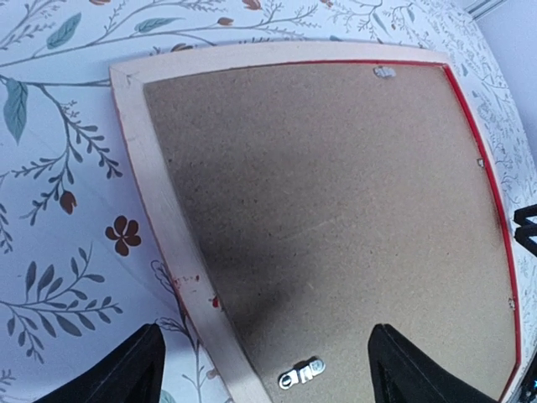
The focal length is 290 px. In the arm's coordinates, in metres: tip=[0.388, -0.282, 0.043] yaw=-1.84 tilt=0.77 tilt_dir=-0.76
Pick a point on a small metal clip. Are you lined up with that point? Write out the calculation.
Small metal clip: pixel (303, 373)
Going straight down, the gripper lands at: (246, 329)
Error right in the picture ~ 0.029 m
Error up in the picture ~ -0.027 m
Picture right, in the arm's axes = (cos(yaw), sin(yaw)) = (cos(-1.84), sin(-1.84)) = (-0.266, -0.964)
Picture up, in the arm's axes = (-sin(yaw), cos(yaw)) = (0.964, -0.266)
Move = error right * picture right + error up * picture up = 0.029 * (-0.266, -0.964) + (-0.027) * (0.964, -0.266) = (-0.034, -0.021) m
Target = tip + move = (0.388, -0.282) + (-0.034, -0.021) = (0.354, -0.303) m
Length of the move = sqrt((-0.034)**2 + (-0.021)**2) = 0.040 m
Lined up (within 0.02 m)? 0.040 >= 0.02, so no
